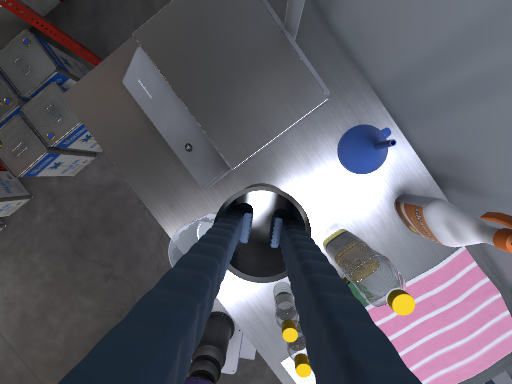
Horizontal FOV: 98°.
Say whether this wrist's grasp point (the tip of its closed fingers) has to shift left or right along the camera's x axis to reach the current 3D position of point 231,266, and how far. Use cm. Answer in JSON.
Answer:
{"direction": "left", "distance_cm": 3.4}

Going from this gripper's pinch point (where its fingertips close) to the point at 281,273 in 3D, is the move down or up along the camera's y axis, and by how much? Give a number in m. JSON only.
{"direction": "down", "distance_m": 0.046}

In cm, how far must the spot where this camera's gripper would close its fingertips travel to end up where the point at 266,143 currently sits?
18.4

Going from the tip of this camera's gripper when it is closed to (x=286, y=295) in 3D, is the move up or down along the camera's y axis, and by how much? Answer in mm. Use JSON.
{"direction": "down", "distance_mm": 185}

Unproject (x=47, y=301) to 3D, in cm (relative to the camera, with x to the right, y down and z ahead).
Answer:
(-145.7, 76.5, 154.6)

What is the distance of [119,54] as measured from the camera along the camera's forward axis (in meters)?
0.518

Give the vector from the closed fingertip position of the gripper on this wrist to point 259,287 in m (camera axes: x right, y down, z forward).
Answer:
(0.001, 0.197, 0.257)

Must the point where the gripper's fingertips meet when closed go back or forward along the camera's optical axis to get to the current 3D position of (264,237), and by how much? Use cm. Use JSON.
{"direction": "forward", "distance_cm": 5.8}

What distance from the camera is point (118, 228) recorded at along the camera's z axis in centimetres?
148.7

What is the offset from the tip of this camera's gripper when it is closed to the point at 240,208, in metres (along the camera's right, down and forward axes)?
(-0.027, -0.022, -0.013)

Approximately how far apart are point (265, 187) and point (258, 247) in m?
0.138

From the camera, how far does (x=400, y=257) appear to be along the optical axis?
0.541 meters

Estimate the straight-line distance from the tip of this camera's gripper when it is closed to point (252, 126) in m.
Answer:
0.208

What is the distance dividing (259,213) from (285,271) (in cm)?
12.7

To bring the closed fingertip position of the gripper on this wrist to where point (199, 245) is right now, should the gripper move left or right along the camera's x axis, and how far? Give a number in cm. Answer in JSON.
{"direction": "left", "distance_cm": 4.4}

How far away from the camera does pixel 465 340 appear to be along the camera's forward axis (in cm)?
55.3

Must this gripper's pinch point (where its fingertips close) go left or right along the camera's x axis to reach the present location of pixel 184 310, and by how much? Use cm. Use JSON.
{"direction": "left", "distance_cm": 3.3}

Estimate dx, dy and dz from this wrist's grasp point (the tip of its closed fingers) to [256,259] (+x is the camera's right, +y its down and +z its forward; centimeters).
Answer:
(-0.7, 4.5, -0.9)

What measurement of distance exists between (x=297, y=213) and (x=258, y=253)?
8.3cm

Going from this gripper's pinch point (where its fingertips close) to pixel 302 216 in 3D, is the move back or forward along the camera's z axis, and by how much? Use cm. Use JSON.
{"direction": "back", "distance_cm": 6.5}
